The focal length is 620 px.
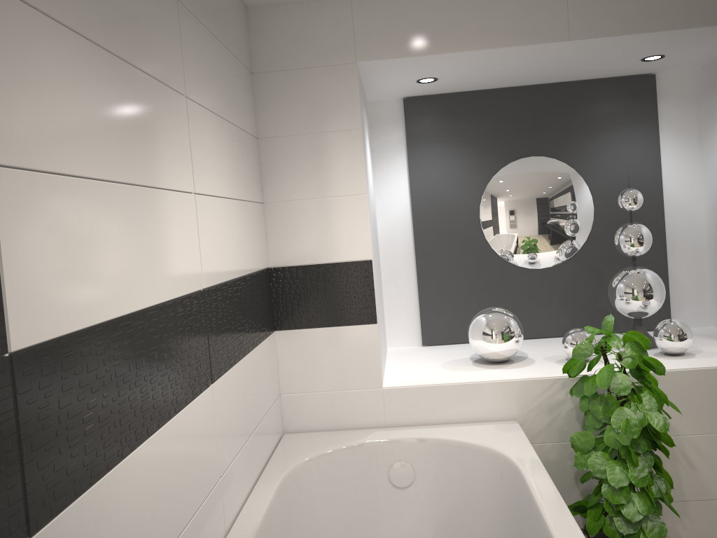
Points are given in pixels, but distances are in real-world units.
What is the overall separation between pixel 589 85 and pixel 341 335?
1.96 m

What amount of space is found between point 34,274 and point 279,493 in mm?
1444

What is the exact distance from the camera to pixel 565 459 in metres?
2.65

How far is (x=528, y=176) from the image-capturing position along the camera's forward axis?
338cm

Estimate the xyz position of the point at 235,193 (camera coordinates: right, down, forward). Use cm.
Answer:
(-44, -20, 224)

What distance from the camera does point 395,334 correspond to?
139 inches

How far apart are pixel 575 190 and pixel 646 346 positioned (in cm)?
118

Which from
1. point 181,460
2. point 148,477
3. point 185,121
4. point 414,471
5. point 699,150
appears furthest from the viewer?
point 699,150

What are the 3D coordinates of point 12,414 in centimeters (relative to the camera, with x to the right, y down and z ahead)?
(-51, 24, 91)

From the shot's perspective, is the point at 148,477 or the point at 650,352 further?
the point at 650,352

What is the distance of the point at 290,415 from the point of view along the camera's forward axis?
2720 mm

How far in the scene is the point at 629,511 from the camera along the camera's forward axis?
223 centimetres

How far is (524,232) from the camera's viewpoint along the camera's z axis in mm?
3381

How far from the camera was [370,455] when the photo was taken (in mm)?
2532

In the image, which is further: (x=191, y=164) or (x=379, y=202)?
(x=379, y=202)

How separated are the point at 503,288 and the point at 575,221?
0.53 meters

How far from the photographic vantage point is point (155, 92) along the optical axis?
1.56m

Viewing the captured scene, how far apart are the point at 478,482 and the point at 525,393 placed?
0.46m

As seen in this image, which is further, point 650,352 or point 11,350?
point 650,352

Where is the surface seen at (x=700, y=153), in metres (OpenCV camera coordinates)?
(1.86, -0.52, 3.37)

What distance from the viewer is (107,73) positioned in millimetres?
1303

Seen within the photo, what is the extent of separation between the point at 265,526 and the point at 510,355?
1442 mm

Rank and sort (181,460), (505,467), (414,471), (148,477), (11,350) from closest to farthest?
1. (11,350)
2. (148,477)
3. (181,460)
4. (505,467)
5. (414,471)
